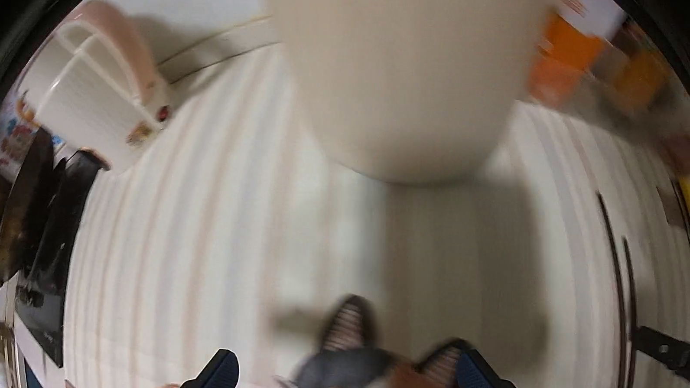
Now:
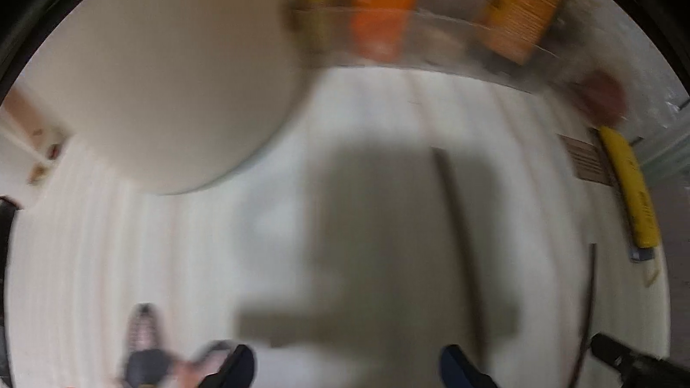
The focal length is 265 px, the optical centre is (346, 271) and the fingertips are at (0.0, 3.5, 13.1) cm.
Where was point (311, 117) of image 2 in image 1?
[514, 146]
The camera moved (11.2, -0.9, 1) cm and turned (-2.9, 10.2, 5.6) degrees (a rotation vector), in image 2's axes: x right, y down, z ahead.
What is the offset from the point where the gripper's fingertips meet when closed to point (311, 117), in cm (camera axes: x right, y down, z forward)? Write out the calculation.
Same point in image 1: (514, 146)
Lens distortion: too large to triangulate
Depth by eye ≈ 16.1 cm
Right of the camera ≈ -2.4 cm
Down from the camera ≈ -10.7 cm
From the fingertips = (right, down, depth) − fingertips = (-2.4, -10.7, 16.1) − (0.0, 3.5, 13.1) = (-2.4, -14.2, 3.0) cm
Would the fingertips close on that exact spot? no
